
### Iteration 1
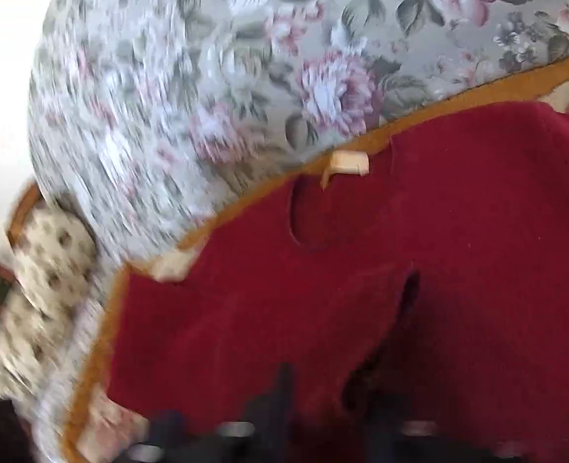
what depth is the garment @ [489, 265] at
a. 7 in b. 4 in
b

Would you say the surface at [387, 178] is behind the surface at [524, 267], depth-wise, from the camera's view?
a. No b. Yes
b

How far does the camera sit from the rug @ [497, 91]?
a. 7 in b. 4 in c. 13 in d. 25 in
a

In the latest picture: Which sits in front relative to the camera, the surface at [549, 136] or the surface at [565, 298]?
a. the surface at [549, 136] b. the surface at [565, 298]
b

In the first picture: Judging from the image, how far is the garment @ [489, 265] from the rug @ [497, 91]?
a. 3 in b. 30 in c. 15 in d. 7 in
d


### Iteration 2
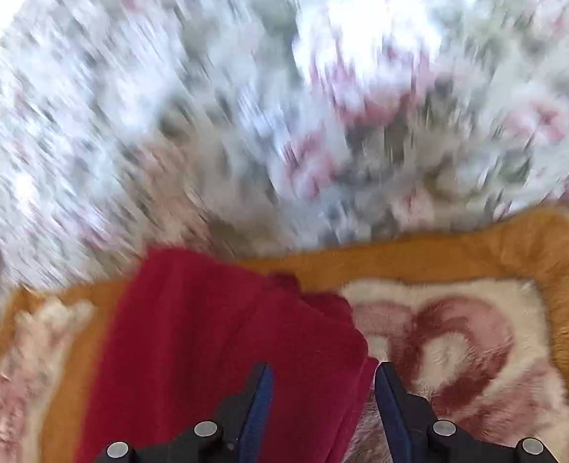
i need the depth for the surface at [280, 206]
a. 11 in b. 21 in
a

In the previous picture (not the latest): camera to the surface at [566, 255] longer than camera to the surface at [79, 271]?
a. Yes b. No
b

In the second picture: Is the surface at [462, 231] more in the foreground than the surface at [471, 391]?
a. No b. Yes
a

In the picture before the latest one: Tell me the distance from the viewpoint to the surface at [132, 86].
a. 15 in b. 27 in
a

